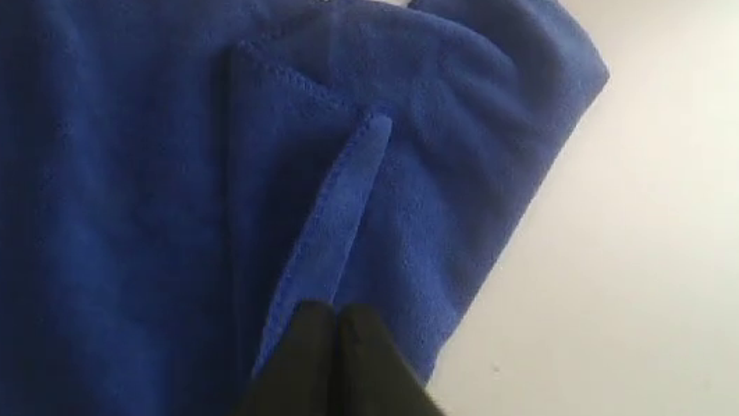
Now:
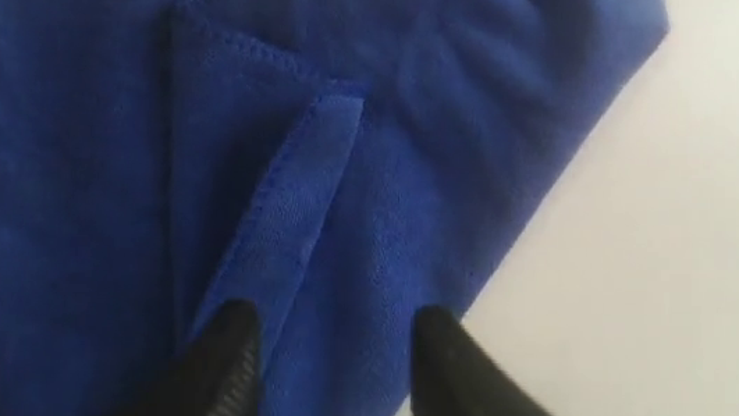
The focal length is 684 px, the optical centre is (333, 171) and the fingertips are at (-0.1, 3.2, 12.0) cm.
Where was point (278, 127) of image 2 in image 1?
[329, 143]
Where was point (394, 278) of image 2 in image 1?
[419, 268]
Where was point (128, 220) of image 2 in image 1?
[193, 223]
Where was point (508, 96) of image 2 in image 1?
[496, 123]
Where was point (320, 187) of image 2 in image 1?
[360, 194]
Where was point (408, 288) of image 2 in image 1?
[429, 276]
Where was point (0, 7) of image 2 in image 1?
[81, 43]
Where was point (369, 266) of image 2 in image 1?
[398, 258]
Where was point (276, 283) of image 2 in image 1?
[328, 271]
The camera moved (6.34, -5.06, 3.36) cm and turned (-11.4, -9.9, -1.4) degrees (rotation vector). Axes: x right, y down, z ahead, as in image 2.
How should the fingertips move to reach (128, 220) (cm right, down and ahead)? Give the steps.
Same point in image 1: (193, 223)
Lens distortion: small
Without the rotation = (193, 223) rotated by (11.4, 9.9, 1.4) degrees = (314, 84)
Disparity in x = 314 − 128 = 186 px
Pixels from centre = 314 − 333 = -19 px
Depth = (focal length × move right − pixels from centre × move ahead) / disparity = (684 × 6.34 − (-19) × 3.36) / 186 = (4336.56 − (-63.84)) / 186 = 4400.4 / 186 = 23.7 cm
Right of the camera = (x − centre x) × depth / focal length = (128 − 333) × 23.7 / 684 = -7.1 cm
Down from the camera = (y − centre y) × depth / focal length = (220 − 171) × 23.7 / 684 = 1.7 cm
Offset = (right, down, depth) − fingertips = (-7.1, 1.7, 23.7) − (-0.1, 3.2, 12.0) = (-7.0, -1.5, 11.7) cm
If I closed now, would that point be between the fingertips? no
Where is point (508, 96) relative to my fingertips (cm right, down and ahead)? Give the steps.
Same point in image 1: (496, 123)
Lens distortion: small
Without the rotation = (496, 123) rotated by (11.4, 9.9, 1.4) degrees = (639, -19)
Disparity in x = 639 − 508 = 131 px
Pixels from centre = 639 − 333 = 306 px
Depth = (focal length × move right − pixels from centre × move ahead) / disparity = (684 × 6.34 − 306 × 3.36) / 131 = (4336.56 − 1028.16) / 131 = 3308.4 / 131 = 25.3 cm
Right of the camera = (x − centre x) × depth / focal length = (508 − 333) × 25.3 / 684 = 6.5 cm
Down from the camera = (y − centre y) × depth / focal length = (96 − 171) × 25.3 / 684 = -2.8 cm
Offset = (right, down, depth) − fingertips = (6.5, -2.8, 25.3) − (-0.1, 3.2, 12.0) = (6.6, -6.0, 13.3) cm
If I closed now, would that point be between the fingertips? no
